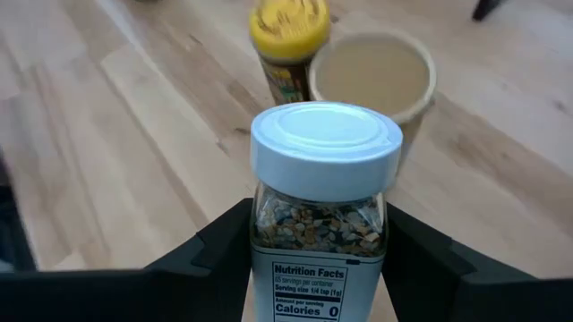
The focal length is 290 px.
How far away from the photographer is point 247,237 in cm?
8.4

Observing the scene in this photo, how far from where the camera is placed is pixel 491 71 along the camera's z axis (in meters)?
0.25

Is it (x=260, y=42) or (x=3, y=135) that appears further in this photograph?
(x=3, y=135)

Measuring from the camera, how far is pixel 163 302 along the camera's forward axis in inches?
1.56

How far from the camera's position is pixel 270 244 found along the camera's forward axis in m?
0.08

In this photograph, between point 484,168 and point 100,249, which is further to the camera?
point 100,249

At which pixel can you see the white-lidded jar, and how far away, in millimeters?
(324, 193), 73 millimeters

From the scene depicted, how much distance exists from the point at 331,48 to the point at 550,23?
0.25 m

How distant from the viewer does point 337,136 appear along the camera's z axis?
0.259 feet

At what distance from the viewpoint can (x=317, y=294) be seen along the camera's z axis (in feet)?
0.28

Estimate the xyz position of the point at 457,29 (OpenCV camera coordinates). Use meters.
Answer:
(0.163, -0.130, 0.278)

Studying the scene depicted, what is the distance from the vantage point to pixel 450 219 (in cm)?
20.9

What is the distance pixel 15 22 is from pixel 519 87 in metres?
0.64

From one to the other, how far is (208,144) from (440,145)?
0.665 ft

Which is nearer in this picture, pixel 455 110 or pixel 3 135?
pixel 455 110

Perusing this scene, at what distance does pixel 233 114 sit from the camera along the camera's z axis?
0.28 meters

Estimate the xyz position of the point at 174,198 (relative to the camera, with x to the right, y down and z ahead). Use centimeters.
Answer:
(-10.1, 3.1, 25.8)

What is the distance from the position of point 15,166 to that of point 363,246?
38.7cm
